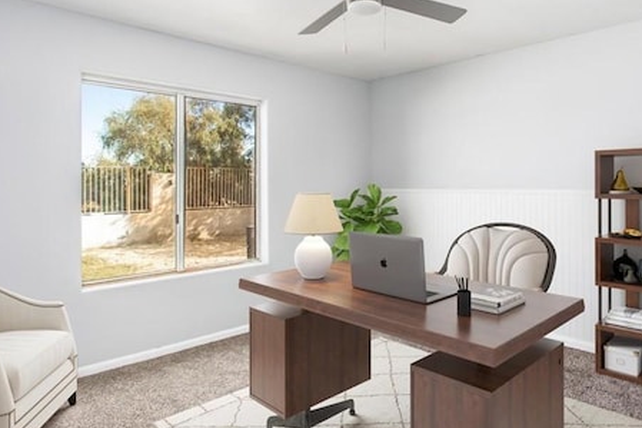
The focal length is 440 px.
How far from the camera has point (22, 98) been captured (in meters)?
3.01

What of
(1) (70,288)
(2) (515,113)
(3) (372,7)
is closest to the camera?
(3) (372,7)

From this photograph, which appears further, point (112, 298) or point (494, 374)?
point (112, 298)

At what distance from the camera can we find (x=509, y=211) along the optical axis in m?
3.85

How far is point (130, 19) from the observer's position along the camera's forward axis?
3276mm

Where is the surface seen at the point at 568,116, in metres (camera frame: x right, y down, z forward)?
(2.04, -0.80, 3.49)

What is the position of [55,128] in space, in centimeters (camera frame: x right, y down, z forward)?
(-180, -59, 315)

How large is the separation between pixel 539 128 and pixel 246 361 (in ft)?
10.1

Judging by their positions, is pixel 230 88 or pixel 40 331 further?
pixel 230 88

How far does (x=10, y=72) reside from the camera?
2959 mm

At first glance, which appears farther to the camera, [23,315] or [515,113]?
[515,113]

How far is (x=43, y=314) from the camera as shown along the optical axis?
2768mm

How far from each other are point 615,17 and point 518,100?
0.96 m

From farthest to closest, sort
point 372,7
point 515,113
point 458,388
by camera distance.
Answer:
point 515,113, point 372,7, point 458,388

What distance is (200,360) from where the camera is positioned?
11.7ft

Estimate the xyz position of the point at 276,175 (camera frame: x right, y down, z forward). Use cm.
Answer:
(-42, -38, 433)

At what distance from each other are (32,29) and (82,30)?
0.30 m

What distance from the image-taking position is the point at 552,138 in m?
3.60

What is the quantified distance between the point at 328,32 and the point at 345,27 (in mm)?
154

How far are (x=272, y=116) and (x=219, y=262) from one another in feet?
4.77

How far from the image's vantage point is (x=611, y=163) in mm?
3118

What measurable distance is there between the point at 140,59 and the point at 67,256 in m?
1.55

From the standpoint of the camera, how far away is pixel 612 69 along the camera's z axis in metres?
3.20
